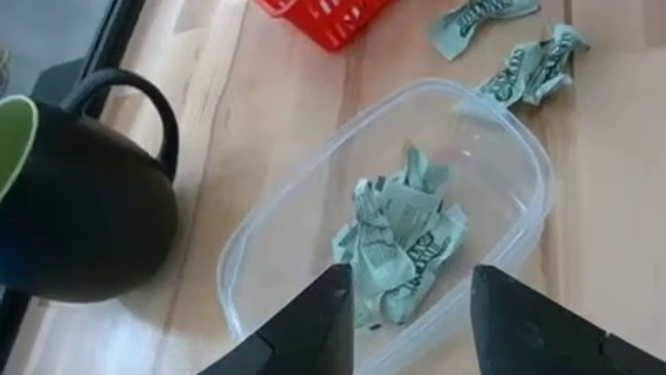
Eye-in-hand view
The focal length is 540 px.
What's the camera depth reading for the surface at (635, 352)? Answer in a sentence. The surface at (635, 352) has a depth from the camera of 2.6 in.
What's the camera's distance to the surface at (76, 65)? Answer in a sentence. The surface at (76, 65) appears at a camera distance of 88.9 in.
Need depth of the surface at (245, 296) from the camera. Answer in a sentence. From the viewpoint of this photo, the surface at (245, 296) is 11.6 in away.
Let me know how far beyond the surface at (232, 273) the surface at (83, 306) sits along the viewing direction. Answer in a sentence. Compared with the surface at (232, 273), the surface at (83, 306) is farther from the lens by 3.7 in.
